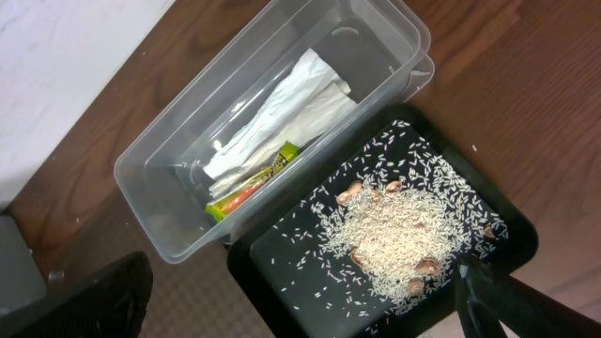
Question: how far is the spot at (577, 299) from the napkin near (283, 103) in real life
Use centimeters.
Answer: 35.0 cm

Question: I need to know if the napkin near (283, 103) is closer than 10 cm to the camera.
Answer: No

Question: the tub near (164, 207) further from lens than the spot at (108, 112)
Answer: No

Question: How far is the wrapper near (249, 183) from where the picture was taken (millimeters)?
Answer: 358 mm

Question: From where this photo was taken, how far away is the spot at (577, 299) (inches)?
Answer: 11.1 in

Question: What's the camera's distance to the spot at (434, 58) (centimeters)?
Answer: 32.5 cm

